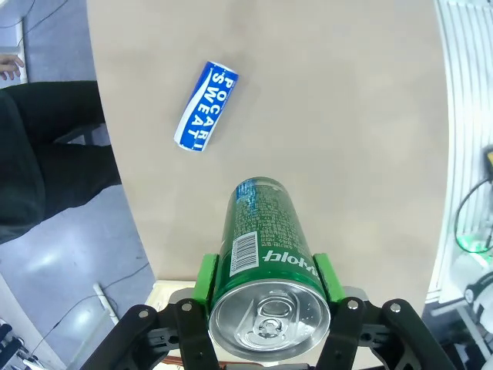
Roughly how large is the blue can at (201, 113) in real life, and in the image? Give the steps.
Physical span ≈ 13.1 cm
Edge pixels: (185, 149), (224, 66)
Apparent span = √((224 - 185)² + (149 - 66)²) = 92 px
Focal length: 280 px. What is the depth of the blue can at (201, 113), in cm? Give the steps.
Depth = focal length × physical span / apparent span = 280 × 13.1 / 92 = 39.9 cm
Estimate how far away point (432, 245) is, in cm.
46.4
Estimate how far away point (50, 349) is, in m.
2.394
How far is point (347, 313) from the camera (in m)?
0.092
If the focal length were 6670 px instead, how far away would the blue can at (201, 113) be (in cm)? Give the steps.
Depth = focal length × physical span / apparent span = 6670 × 13.1 / 92 = 949.8 cm
